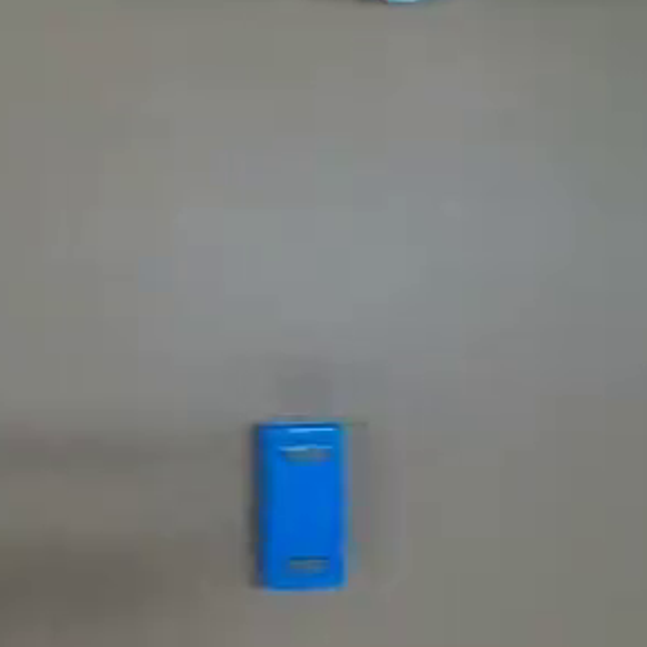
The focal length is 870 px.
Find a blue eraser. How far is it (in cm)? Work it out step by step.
Position in the image: (302, 505)
Opposite edges: (301, 422), (301, 590)
Size in the image = 590 − 422 = 168 px
Actual size ≈ 11.0 cm
Depth = focal length × actual size / size in the image = 870 × 11.0 / 168 = 57.0 cm
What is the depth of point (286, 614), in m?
0.597
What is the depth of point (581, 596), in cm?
60.0
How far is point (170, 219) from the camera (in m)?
0.564
